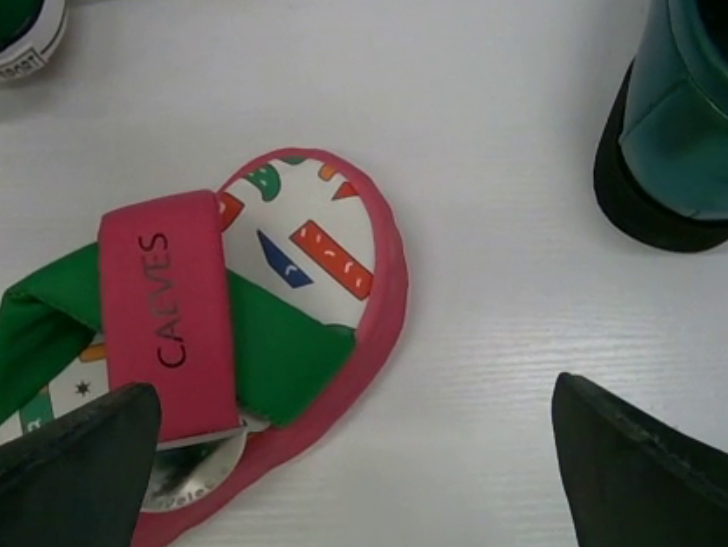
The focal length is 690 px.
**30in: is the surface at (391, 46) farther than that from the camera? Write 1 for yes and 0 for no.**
0

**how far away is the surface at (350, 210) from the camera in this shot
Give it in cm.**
29.1cm

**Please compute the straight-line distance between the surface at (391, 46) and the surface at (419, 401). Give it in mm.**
174mm

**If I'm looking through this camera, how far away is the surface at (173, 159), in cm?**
34.2cm

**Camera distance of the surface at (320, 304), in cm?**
28.5cm

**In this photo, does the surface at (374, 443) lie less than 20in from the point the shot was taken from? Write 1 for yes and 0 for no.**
1

